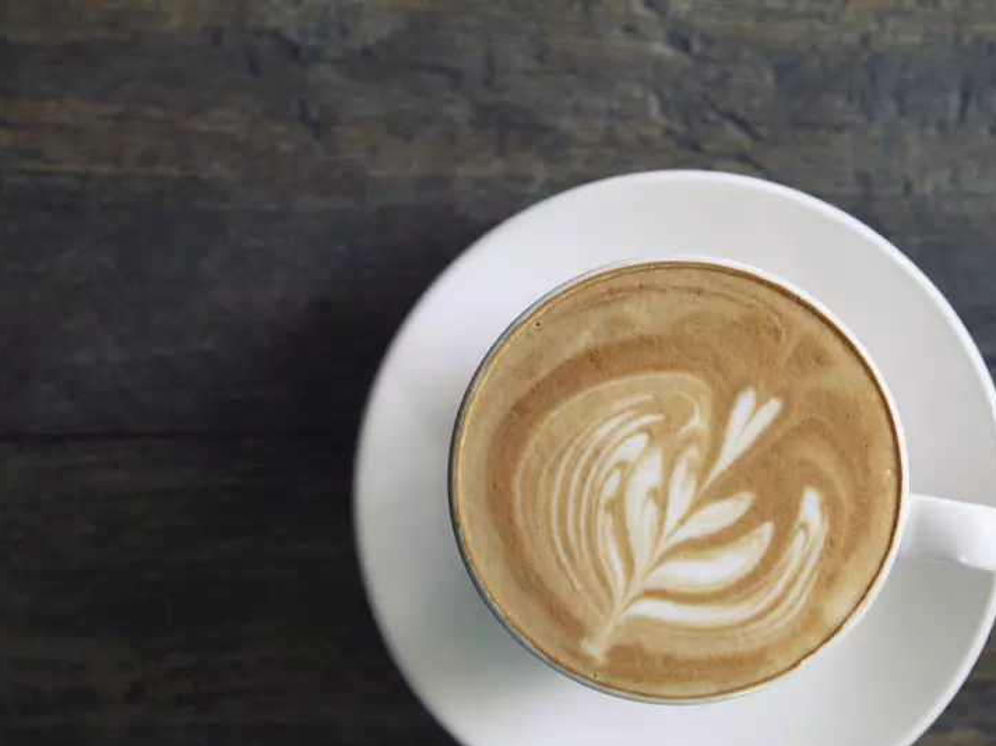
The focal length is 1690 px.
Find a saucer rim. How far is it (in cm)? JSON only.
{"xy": [972, 365], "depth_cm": 38.7}
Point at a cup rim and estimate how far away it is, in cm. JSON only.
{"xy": [819, 312], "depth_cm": 36.0}
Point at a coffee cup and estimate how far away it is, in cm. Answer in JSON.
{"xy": [690, 482], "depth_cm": 36.3}
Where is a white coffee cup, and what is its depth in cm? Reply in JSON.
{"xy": [912, 518], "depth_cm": 36.2}
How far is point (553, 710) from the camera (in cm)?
39.0
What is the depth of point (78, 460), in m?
0.424
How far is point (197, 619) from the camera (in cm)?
42.4
